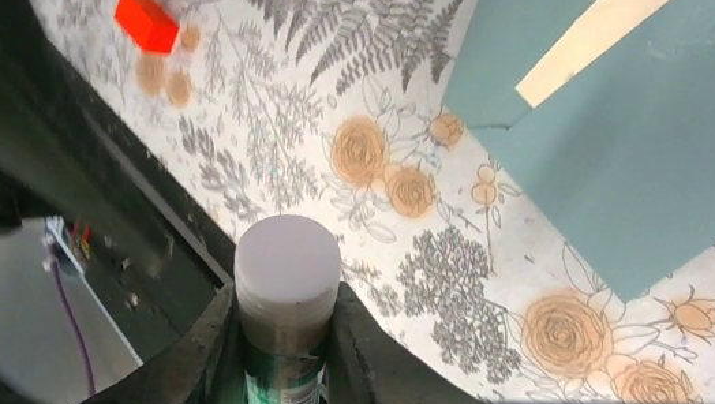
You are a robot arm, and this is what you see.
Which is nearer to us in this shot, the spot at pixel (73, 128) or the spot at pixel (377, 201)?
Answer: the spot at pixel (73, 128)
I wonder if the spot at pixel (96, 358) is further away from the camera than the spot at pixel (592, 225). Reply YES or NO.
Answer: YES
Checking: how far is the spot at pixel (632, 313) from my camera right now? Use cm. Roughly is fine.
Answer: about 27 centimetres
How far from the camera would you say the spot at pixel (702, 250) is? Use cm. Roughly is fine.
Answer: about 25 centimetres
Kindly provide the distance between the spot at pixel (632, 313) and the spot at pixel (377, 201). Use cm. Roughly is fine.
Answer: about 14 centimetres
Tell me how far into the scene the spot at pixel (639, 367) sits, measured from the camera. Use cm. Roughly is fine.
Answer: about 27 centimetres
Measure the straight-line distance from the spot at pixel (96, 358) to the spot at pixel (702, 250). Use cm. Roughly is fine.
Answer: about 50 centimetres
